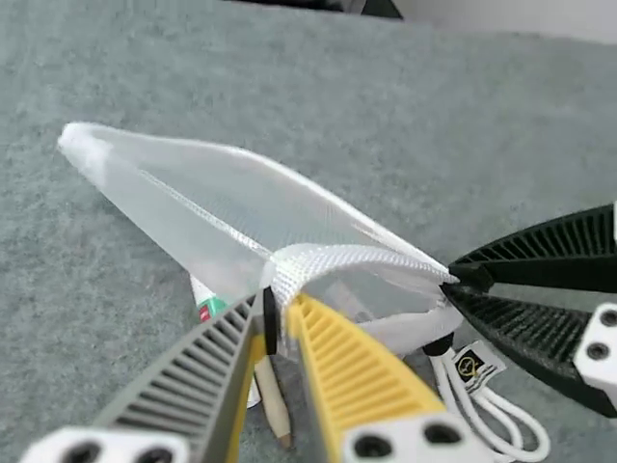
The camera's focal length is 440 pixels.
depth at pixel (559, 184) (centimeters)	41.0
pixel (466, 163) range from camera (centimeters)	39.8
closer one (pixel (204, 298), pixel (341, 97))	pixel (204, 298)
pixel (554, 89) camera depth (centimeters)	50.7
